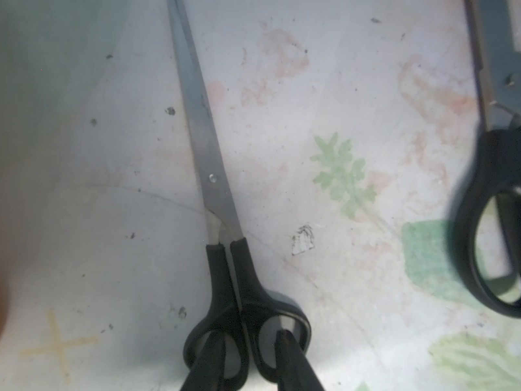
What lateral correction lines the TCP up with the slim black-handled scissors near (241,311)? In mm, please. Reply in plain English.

4 millimetres to the left.

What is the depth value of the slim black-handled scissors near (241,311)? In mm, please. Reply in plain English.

It's roughly 89 millimetres from the lens.

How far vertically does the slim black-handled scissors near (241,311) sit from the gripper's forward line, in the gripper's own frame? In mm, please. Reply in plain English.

Just 12 millimetres up.

